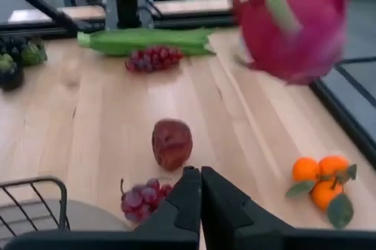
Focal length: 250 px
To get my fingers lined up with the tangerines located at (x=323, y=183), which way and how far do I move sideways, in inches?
Just about 8.1in to the right.
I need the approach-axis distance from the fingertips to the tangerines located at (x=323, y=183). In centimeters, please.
Roughly 20.9cm.
